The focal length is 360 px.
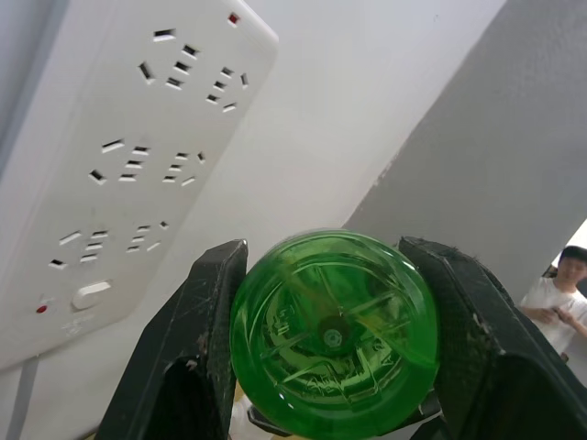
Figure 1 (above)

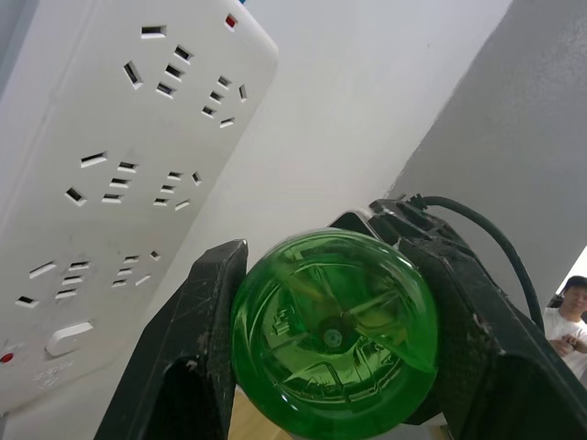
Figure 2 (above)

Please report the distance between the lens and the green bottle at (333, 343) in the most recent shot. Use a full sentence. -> As far as I can tell, the green bottle at (333, 343) in the most recent shot is 8.1 centimeters from the camera.
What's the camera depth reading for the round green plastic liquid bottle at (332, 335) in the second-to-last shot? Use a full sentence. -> The round green plastic liquid bottle at (332, 335) in the second-to-last shot lies at roughly 8.0 centimeters from the camera.
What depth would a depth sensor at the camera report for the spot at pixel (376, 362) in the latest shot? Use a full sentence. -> Along the camera's viewing axis, the spot at pixel (376, 362) in the latest shot is 7.9 centimeters out.
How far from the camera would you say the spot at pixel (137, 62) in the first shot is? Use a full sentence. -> From where the picture was taken, the spot at pixel (137, 62) in the first shot is about 10.8 centimeters away.
